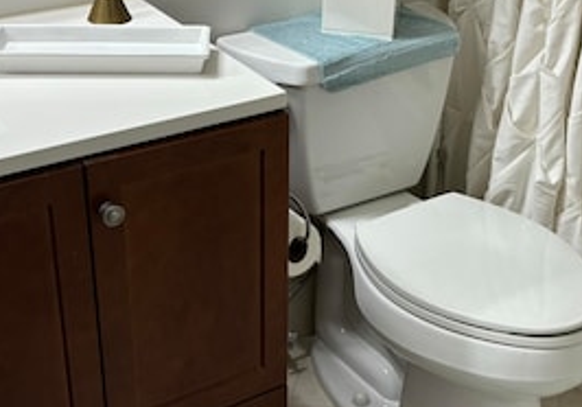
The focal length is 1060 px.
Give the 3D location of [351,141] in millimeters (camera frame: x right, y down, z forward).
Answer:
(112, -116, 1953)

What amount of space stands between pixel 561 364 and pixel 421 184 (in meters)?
0.71

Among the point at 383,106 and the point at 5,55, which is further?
the point at 383,106

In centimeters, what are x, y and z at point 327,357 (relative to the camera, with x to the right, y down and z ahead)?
(8, 33, 229)

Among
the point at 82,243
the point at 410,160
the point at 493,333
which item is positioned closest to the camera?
the point at 82,243

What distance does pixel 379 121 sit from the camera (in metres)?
1.96

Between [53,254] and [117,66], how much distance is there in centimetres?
30

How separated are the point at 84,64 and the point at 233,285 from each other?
0.40 m

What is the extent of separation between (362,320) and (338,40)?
2.08 feet

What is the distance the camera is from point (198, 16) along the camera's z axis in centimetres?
191

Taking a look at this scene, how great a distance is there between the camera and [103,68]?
1.55m

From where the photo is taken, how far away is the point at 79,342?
4.91 feet

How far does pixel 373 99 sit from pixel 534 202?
0.39 metres

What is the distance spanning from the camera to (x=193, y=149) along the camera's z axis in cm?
145

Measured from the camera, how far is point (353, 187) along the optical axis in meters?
2.03

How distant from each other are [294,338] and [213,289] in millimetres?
788

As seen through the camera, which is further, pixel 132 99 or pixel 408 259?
pixel 408 259

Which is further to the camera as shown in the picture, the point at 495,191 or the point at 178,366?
the point at 495,191

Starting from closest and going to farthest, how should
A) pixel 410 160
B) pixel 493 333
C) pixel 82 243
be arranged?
pixel 82 243 → pixel 493 333 → pixel 410 160

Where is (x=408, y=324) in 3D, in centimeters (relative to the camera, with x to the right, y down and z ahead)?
(20, 21, 181)

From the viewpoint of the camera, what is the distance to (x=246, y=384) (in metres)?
1.71

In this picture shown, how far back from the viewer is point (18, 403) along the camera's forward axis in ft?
4.87

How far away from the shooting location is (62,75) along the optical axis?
1549 mm
